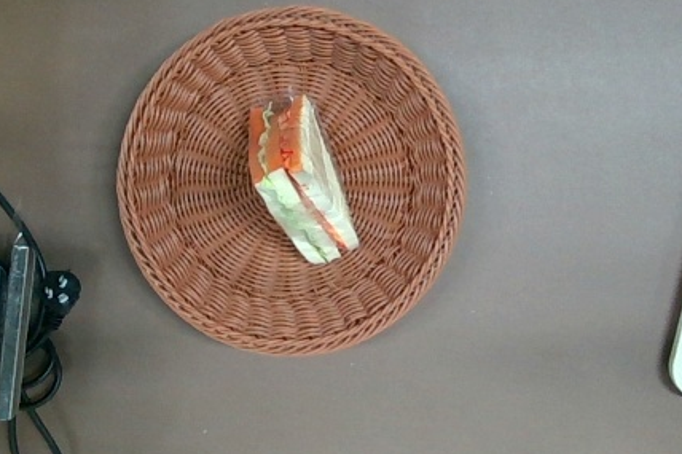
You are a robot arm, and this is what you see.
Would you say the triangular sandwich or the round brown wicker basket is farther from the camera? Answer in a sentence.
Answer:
Between the triangular sandwich and the round brown wicker basket, the greater distance from the camera belongs to the round brown wicker basket.
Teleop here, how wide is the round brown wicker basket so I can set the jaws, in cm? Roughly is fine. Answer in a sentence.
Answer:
The physical width of the round brown wicker basket comes out to 29cm.
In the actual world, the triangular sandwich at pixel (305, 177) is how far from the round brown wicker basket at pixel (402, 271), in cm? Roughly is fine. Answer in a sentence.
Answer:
A string stretched from the triangular sandwich to the round brown wicker basket would measure 15cm.
